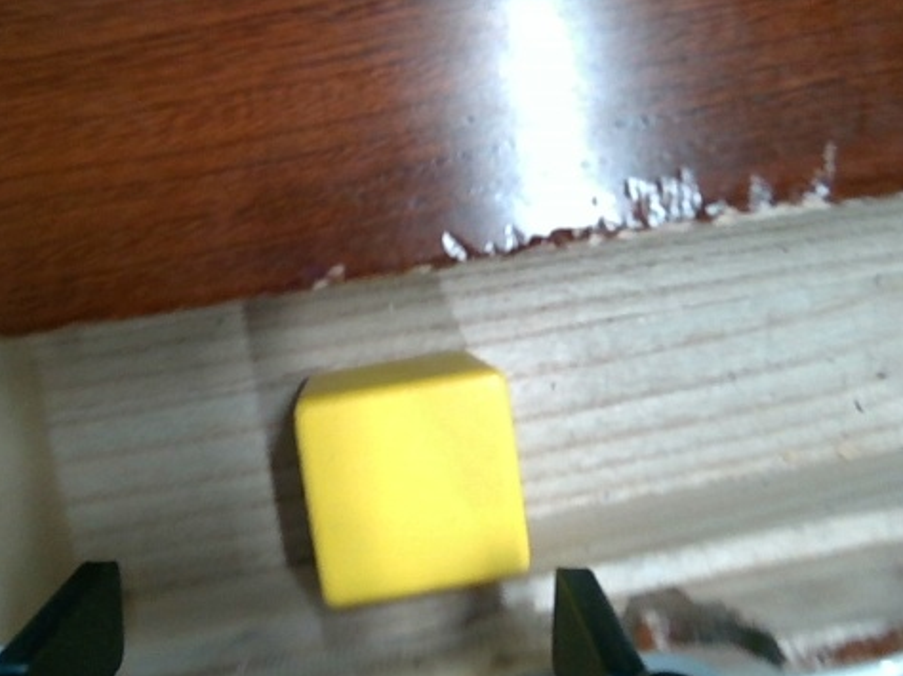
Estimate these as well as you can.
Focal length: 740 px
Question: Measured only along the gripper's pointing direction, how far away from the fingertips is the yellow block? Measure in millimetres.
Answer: 7

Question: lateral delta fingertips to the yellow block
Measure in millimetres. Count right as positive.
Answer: +14

